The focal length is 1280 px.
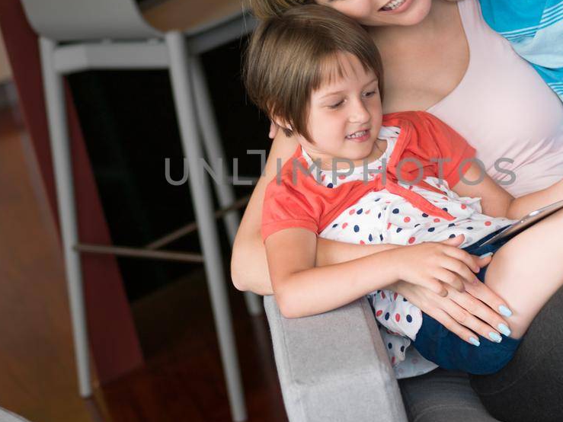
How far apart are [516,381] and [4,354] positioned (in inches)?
70.4

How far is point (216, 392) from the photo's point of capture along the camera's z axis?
2612 millimetres

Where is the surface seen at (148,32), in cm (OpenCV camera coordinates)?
(-24, -33, 234)

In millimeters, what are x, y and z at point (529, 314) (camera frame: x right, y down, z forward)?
(291, 122, 1496)

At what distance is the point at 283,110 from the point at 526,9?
378mm

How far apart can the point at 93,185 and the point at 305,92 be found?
46.4 inches

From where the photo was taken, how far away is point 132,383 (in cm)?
274

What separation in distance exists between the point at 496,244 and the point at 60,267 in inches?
84.6

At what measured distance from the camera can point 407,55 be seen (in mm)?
1769

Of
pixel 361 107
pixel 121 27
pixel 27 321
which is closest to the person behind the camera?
pixel 361 107

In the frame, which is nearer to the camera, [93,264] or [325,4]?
[325,4]

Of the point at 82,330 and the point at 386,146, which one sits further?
the point at 82,330

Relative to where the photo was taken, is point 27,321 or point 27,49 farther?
point 27,321

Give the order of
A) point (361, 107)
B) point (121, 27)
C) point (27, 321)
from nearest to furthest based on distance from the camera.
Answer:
point (361, 107) < point (121, 27) < point (27, 321)

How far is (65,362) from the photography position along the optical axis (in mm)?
2912

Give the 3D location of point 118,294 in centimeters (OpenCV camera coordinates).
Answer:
(-35, 18, 277)

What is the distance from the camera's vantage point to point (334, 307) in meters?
1.47

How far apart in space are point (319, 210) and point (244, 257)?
12 centimetres

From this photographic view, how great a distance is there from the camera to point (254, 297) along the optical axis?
112 inches

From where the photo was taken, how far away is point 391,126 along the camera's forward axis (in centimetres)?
170

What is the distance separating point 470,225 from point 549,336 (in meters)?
0.20

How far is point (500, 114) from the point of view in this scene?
1.76 m

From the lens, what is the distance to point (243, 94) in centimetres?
288
